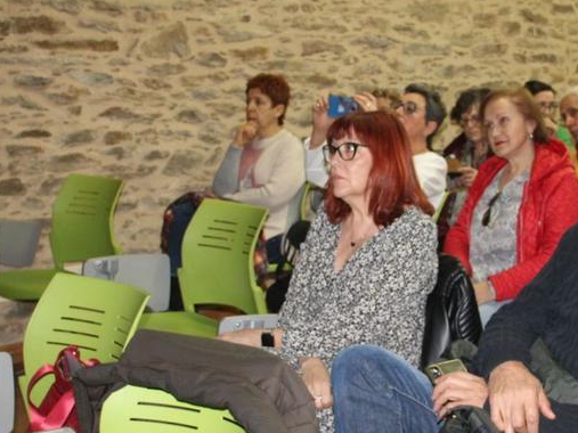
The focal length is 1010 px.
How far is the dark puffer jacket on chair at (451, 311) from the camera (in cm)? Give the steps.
Endpoints: (443, 253), (432, 363)
True span ~ 29.2 cm
Span in the image = sqrt((443 - 432)**2 + (363 - 253)**2) = 111 px
Depth = focal length * true span / span in the image = 1010 * 29.2 / 111 = 265.7 cm
